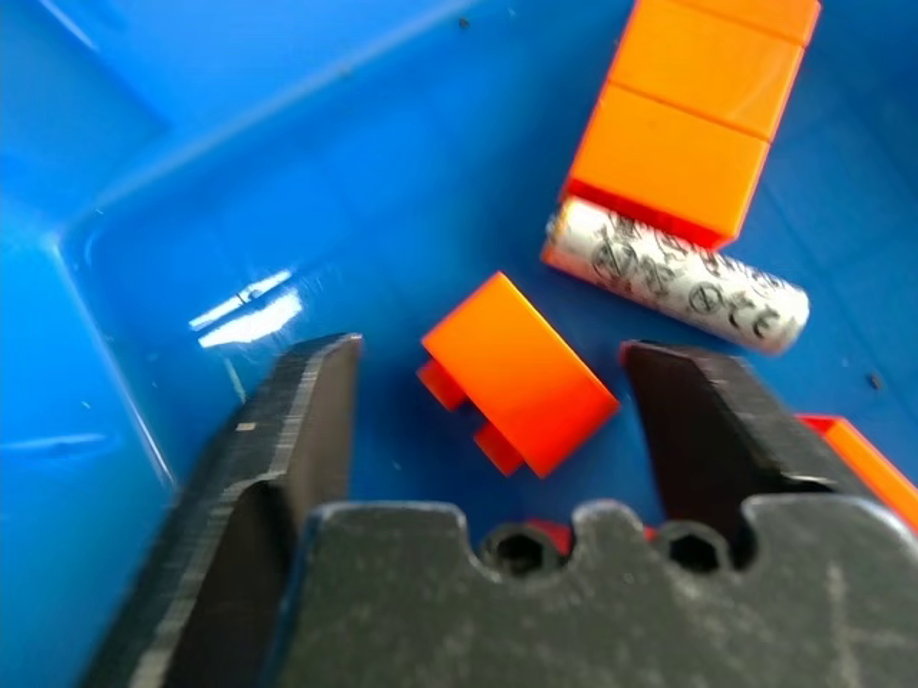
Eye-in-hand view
**Question:** Along the viewing direction, how far away is the small orange brick at pixel (517, 374)? Report lengths in inches.
**Answer:** 3.8 inches

**Question:** the small orange brick at pixel (517, 374) how wide
Report lengths in inches.
**Answer:** 0.8 inches

**Question:** will need to grip the silver battery, how wide is it
Report lengths in inches.
**Answer:** 0.5 inches

**Question:** Tell me the distance between the long orange brick at pixel (689, 123) and the silver battery. Report lengths in inches.
**Answer:** 1.1 inches

